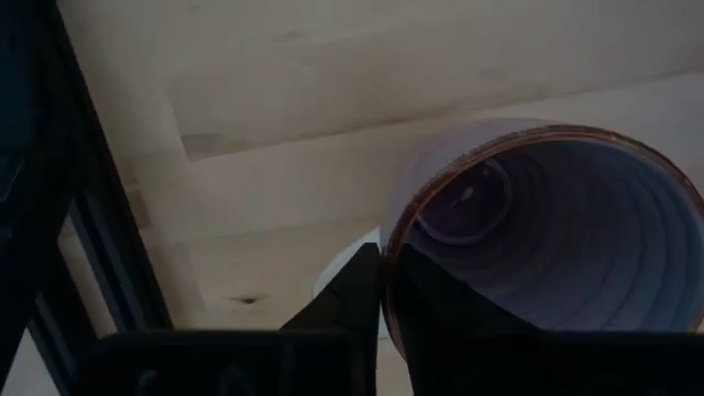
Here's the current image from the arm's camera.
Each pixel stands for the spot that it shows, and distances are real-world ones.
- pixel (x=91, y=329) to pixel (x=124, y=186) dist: 11.4 cm.
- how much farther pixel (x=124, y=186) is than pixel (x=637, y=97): 3.6 cm.
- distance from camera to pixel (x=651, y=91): 18.0 cm.
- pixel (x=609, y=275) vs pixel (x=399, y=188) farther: Pixel (x=399, y=188).
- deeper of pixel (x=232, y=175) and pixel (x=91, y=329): Pixel (x=91, y=329).
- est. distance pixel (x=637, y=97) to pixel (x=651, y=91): 0.7 cm.
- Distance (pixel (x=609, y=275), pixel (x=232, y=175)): 18.7 cm.
